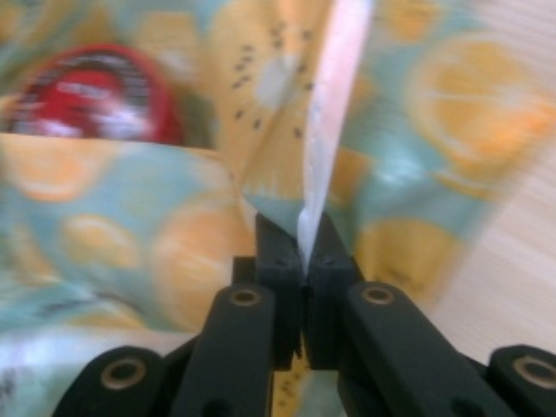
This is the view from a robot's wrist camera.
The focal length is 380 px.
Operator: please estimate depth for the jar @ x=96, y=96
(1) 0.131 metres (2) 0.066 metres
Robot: 1
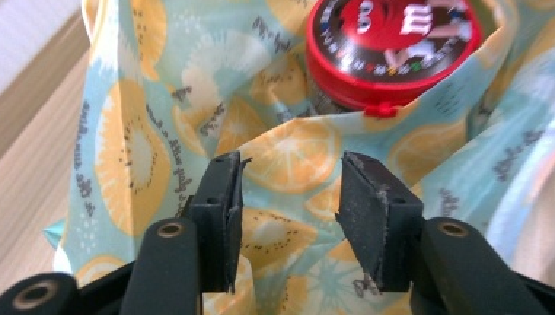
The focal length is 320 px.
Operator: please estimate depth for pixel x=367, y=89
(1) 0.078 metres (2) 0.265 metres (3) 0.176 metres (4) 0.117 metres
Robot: 4
